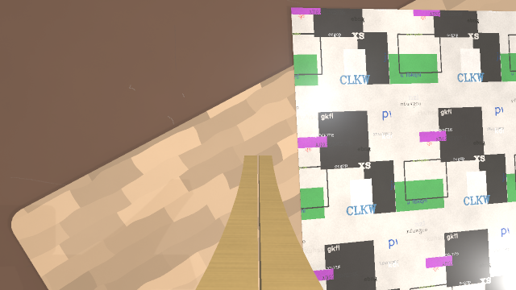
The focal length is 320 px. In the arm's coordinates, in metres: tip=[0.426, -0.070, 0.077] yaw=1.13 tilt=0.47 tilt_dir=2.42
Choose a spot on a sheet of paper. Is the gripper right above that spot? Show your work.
Sheet of paper: pixel (407, 147)
Where the gripper would land: (239, 158)
Error right in the image ≈ 0.129 m
Error up in the image ≈ 0.009 m
Image right, in the arm's axes = (cos(yaw), sin(yaw)) = (cos(1.13), sin(1.13)) = (0.427, 0.904)
Image up, in the arm's axes = (-sin(yaw), cos(yaw)) = (-0.904, 0.427)
Move = error right * image right + error up * image up = 0.129 * (0.427, 0.904) + 0.009 * (-0.904, 0.427) = (0.047, 0.120) m
Goal = tip + move = (0.426, -0.070) + (0.047, 0.120) = (0.473, 0.050) m
Length of the move = sqrt(0.047^2 + 0.120^2) = 0.129 m
Lined up (within 0.02 m)? 0.129 >= 0.02, so no
